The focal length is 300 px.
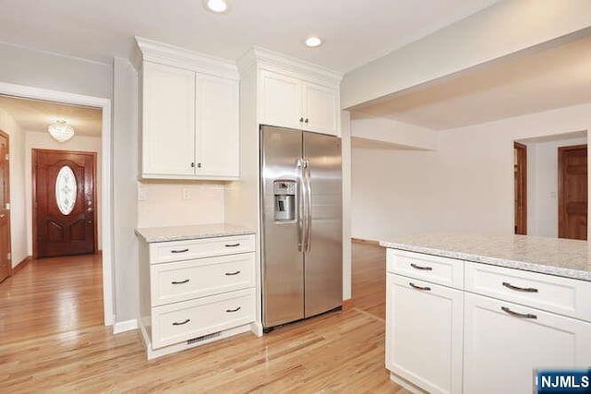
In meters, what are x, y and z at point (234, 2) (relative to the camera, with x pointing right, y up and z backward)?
(-0.39, 1.25, -1.91)

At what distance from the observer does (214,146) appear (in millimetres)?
2768

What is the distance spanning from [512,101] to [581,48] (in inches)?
63.4

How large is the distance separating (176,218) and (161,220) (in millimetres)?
142

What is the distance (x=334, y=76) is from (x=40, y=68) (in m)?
2.63

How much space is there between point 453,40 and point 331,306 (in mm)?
2542

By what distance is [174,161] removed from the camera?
2566 mm

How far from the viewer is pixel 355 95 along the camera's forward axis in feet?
9.80

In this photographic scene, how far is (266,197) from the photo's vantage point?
2586 millimetres

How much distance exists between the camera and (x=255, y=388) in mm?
1905

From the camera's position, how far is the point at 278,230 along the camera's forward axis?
8.74ft

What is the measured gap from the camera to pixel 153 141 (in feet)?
8.13

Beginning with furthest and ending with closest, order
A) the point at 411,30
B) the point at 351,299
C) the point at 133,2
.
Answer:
1. the point at 351,299
2. the point at 411,30
3. the point at 133,2

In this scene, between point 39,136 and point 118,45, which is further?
point 39,136

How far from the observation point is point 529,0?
1758mm

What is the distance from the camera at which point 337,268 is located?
10.0 ft

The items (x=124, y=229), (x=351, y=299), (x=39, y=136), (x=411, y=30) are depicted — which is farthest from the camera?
(x=39, y=136)

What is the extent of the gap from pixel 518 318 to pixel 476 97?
129 inches

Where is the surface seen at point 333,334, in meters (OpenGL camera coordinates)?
(0.34, -1.22, -2.63)

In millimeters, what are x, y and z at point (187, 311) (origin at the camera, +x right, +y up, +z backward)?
(-849, -904, -2340)

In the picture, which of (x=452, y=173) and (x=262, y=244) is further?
(x=452, y=173)

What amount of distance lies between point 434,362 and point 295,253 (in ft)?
4.56

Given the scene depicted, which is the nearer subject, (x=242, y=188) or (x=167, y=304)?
(x=167, y=304)
